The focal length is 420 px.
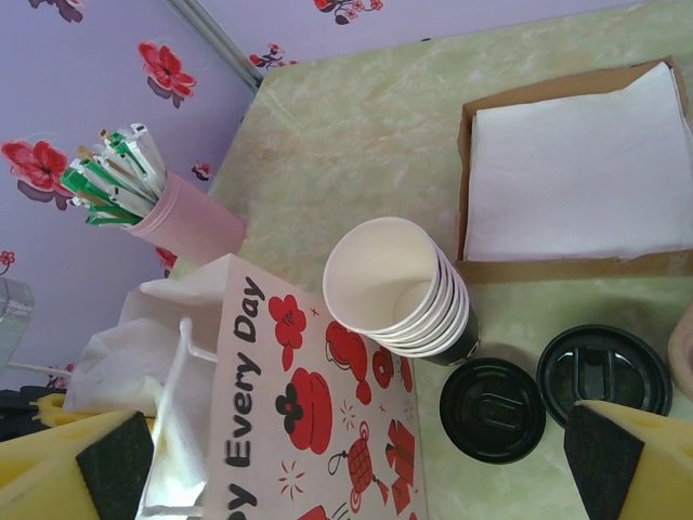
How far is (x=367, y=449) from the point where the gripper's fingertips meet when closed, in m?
0.259

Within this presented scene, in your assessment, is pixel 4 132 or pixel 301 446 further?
pixel 4 132

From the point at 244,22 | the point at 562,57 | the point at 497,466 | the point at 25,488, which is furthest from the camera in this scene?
the point at 244,22

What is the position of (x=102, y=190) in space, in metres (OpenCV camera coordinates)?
(-0.316, -0.090, 0.534)

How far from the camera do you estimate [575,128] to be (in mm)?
447

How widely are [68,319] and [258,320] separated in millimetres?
597

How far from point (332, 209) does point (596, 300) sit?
0.356 m

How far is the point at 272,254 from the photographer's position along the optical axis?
641mm

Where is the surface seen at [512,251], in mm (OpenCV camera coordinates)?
(165, -9, 424)

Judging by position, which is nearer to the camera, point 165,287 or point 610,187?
point 165,287

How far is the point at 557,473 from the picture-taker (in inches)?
14.09

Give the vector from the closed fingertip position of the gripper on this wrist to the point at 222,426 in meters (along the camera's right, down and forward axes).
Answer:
(-0.066, 0.047, 0.119)

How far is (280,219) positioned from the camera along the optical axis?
2.171 ft

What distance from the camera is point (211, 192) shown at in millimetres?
788

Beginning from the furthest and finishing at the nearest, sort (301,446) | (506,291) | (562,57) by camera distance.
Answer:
1. (562,57)
2. (506,291)
3. (301,446)

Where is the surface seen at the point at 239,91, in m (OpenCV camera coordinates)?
(-0.234, -0.361, 0.896)

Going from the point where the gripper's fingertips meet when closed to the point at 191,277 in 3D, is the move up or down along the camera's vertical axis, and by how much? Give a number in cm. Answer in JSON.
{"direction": "up", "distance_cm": 2.5}

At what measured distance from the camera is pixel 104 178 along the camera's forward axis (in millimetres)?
537

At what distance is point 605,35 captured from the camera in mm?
507

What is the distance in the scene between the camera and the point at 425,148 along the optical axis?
57.6 centimetres

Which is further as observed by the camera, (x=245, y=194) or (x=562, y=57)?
(x=245, y=194)

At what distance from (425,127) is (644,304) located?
35.2 centimetres

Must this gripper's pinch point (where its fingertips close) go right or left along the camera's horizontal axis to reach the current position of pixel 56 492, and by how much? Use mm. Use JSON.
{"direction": "left", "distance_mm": 48}

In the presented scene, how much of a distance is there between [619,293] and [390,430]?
24.8cm

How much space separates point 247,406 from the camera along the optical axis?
0.230 metres

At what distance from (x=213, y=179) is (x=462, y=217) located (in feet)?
1.926

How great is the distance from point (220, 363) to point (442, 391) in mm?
241
